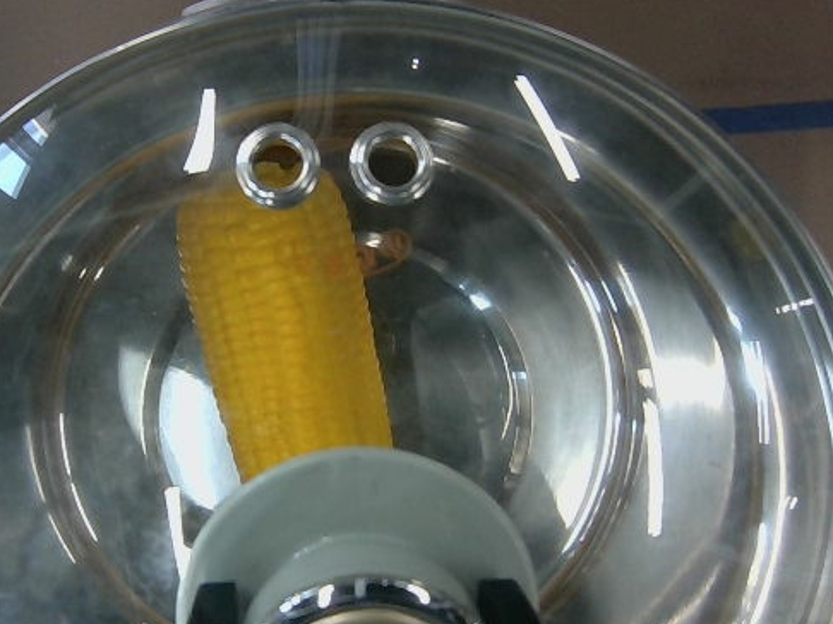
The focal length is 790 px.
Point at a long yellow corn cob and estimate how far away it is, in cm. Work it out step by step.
Location: (271, 278)
Edge pixels: (200, 337), (366, 298)
Span in the image = √((366 - 200)² + (337 - 298)²) = 171 px
Actual span ≈ 4.9 cm
Depth = focal length · actual span / span in the image = 790 · 4.9 / 171 = 22.6 cm
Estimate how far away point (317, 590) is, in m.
0.129
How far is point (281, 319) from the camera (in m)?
0.218
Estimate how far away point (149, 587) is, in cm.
26.7
